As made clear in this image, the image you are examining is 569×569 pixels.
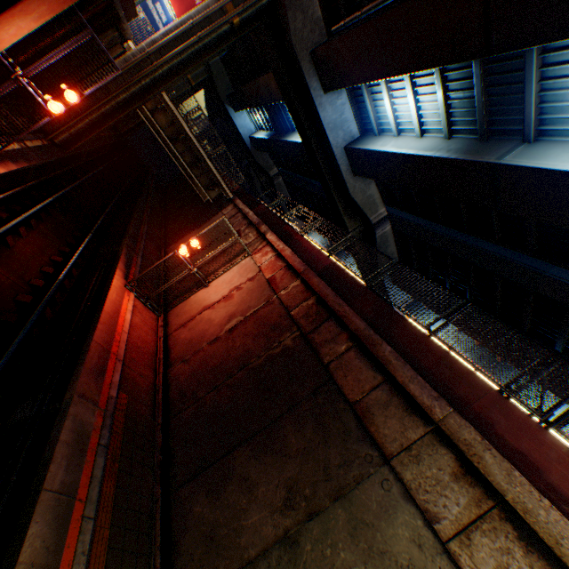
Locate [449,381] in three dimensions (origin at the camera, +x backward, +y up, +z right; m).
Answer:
(-5.56, -1.90, 3.22)

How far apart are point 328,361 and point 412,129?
1371 cm

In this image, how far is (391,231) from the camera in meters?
23.2

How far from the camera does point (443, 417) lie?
4871 mm

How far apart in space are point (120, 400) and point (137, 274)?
7361 millimetres

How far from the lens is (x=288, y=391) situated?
22.8 ft

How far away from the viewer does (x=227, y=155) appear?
73250 millimetres

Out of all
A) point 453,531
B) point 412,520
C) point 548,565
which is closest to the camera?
point 548,565

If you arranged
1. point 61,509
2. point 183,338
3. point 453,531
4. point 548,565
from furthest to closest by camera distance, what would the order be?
point 183,338
point 61,509
point 453,531
point 548,565

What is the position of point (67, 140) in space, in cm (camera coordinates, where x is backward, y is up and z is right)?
(-1435, 729, -1097)

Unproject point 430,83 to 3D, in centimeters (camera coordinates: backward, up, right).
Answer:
(-1230, 871, 633)

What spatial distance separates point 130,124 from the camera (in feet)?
116

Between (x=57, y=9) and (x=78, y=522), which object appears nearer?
(x=78, y=522)

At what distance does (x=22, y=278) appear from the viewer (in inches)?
344

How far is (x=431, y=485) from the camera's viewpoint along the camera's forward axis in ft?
14.6

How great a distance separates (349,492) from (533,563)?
241cm

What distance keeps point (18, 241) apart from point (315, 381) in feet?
35.3

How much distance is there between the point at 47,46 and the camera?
850cm

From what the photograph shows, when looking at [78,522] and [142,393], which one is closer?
[78,522]

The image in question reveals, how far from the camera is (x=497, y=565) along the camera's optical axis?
11.8 ft

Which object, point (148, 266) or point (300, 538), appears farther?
point (148, 266)

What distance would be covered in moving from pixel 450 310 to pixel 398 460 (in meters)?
3.54

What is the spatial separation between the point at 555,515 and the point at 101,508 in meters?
7.08
